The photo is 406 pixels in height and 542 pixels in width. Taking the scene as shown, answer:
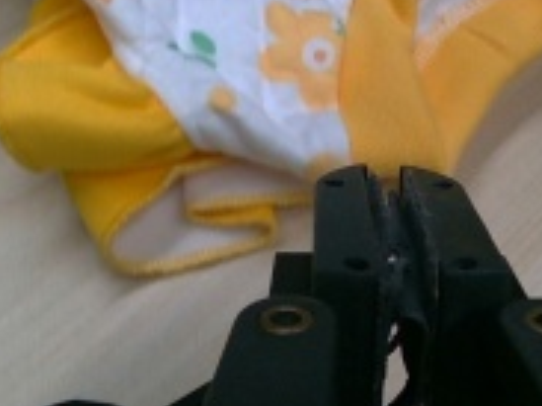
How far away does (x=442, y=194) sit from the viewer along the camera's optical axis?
0.095 metres

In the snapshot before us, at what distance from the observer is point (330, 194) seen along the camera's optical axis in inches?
3.75

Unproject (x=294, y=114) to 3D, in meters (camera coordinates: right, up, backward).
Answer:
(0.006, 0.022, -0.162)

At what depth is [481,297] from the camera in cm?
7.5

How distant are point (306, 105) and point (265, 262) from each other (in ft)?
0.139

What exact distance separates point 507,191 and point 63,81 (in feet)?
0.418

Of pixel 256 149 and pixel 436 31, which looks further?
pixel 436 31

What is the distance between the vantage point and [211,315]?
0.162m

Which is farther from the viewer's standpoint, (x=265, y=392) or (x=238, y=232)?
(x=238, y=232)

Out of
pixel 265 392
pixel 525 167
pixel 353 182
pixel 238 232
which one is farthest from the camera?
pixel 525 167

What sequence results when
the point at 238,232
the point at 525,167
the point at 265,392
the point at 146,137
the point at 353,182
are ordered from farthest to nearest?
the point at 525,167 → the point at 238,232 → the point at 146,137 → the point at 353,182 → the point at 265,392

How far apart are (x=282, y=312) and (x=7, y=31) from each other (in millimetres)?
164

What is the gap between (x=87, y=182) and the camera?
159mm

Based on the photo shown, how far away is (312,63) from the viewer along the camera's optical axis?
16.8cm

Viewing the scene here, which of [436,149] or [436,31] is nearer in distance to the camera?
[436,149]

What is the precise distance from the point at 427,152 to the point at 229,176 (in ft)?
0.167

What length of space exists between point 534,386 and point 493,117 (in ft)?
0.517

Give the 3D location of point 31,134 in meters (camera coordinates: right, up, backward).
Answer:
(-0.052, 0.015, -0.144)

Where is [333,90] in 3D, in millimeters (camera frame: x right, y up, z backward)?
(17, 30, -167)

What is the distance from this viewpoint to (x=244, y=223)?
17.0cm

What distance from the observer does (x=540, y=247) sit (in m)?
0.181

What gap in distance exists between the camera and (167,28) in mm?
163

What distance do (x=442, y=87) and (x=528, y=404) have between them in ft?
0.429
